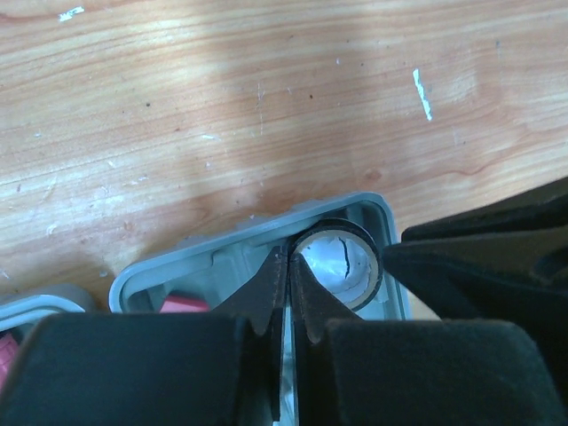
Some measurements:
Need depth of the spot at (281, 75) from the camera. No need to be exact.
15 centimeters
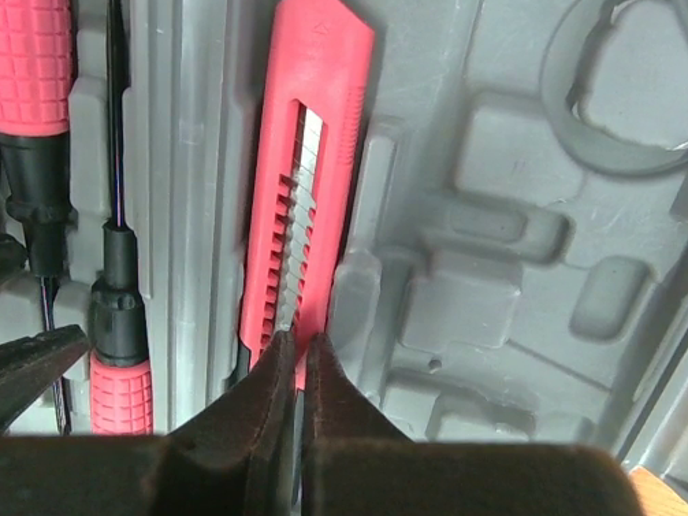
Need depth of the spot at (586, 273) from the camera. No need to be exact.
13 centimeters
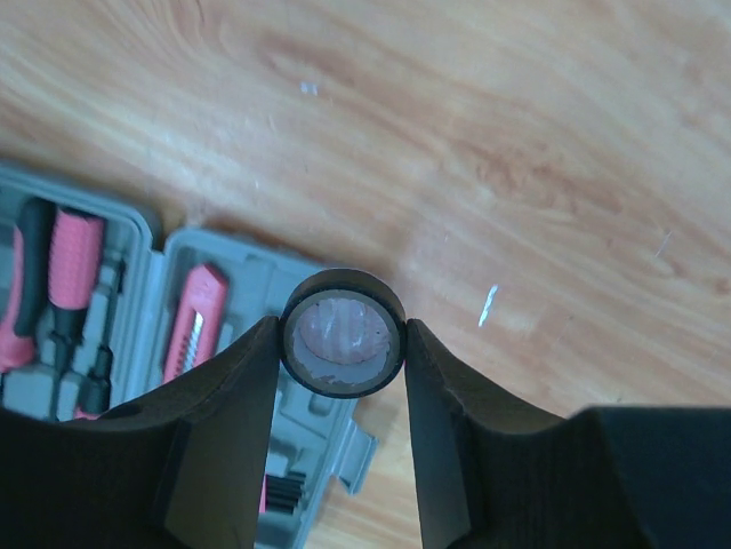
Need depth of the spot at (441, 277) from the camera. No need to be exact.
26 centimeters
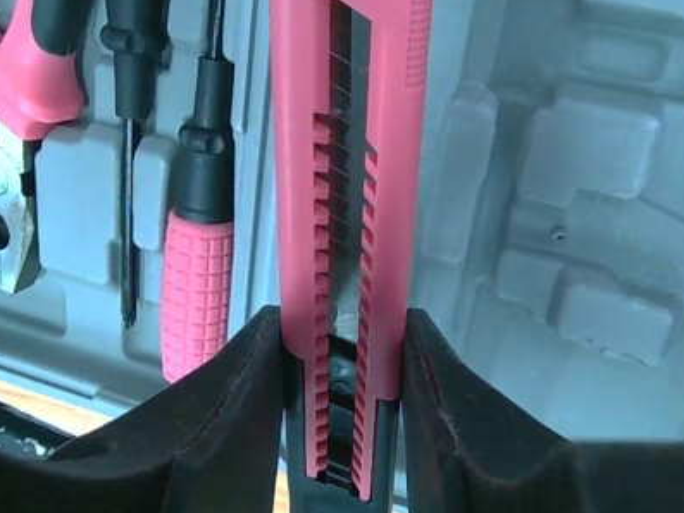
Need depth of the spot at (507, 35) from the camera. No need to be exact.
15 centimeters
